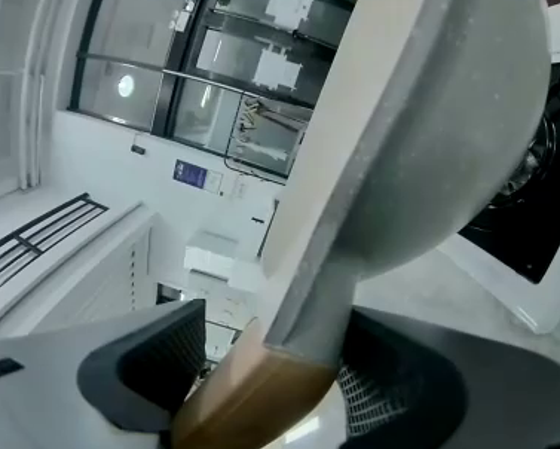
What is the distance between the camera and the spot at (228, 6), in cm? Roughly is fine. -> 190
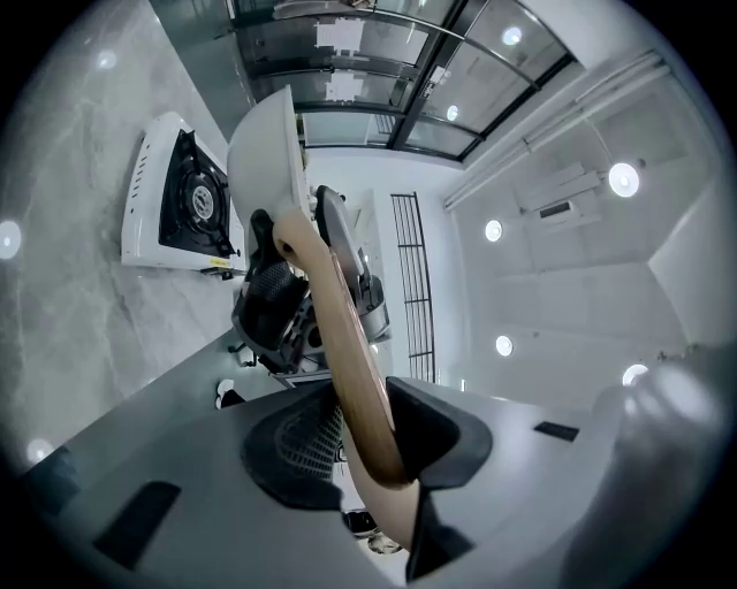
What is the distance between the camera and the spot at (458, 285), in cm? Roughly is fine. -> 463
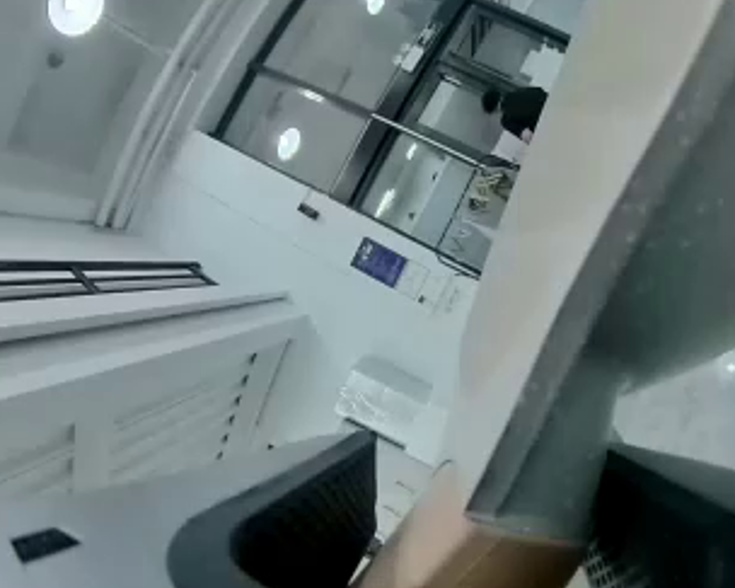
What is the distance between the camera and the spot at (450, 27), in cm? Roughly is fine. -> 292
